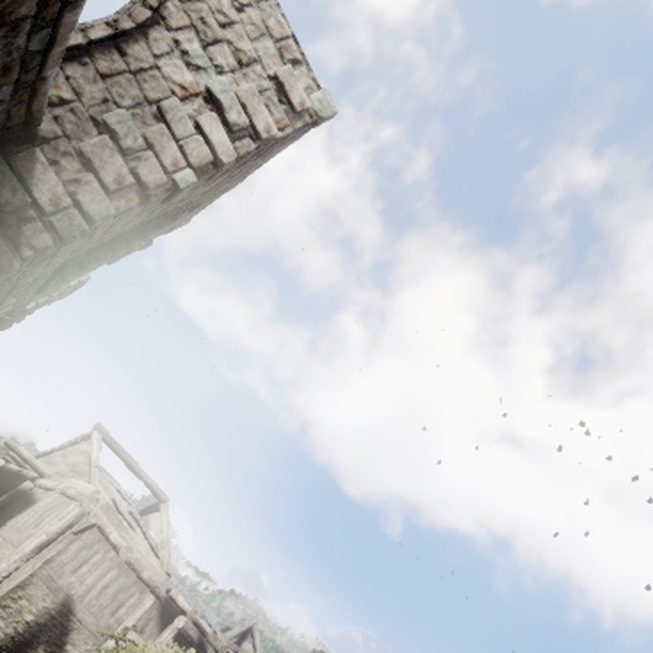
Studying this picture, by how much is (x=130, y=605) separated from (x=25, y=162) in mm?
19031

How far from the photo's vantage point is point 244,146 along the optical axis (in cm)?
854

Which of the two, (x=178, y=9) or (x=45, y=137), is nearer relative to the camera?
(x=45, y=137)

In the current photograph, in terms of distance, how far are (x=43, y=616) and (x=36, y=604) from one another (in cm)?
52

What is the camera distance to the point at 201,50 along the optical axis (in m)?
8.35

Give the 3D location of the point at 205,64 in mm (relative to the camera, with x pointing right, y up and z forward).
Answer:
(-1735, 3608, 8354)

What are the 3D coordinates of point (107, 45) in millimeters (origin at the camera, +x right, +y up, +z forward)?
(-2807, 3507, 7519)

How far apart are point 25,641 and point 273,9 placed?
19.7 m

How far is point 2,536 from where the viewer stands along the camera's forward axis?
63.0 ft

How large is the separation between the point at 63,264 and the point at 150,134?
97.7 inches

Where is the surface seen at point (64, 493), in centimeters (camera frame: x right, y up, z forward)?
(-991, -637, 2051)

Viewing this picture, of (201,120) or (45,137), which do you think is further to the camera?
(201,120)

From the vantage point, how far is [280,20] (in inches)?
366

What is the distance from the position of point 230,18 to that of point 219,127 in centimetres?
173

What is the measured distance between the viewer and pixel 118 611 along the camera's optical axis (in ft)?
65.7

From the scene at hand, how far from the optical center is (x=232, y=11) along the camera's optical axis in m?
8.76

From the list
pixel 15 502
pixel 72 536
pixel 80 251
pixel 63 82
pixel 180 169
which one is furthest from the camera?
pixel 15 502

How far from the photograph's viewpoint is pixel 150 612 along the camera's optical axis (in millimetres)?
20922

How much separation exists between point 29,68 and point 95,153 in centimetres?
171

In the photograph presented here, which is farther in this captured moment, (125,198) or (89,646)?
(89,646)

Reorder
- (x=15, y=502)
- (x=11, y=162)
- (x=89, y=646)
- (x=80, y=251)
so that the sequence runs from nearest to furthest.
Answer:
(x=11, y=162)
(x=80, y=251)
(x=89, y=646)
(x=15, y=502)

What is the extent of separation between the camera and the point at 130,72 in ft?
25.1

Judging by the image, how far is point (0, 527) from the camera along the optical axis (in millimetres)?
19914
